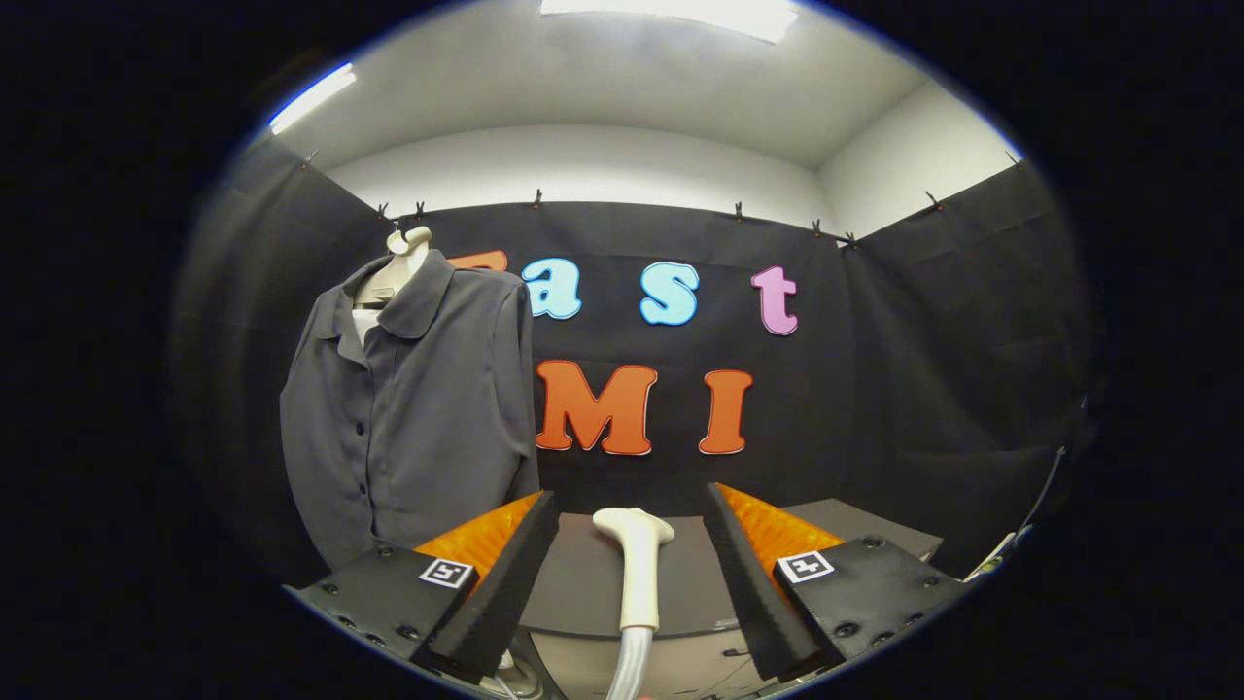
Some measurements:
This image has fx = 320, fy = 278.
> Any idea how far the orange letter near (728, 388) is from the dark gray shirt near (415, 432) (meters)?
0.95
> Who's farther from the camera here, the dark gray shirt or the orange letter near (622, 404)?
orange letter
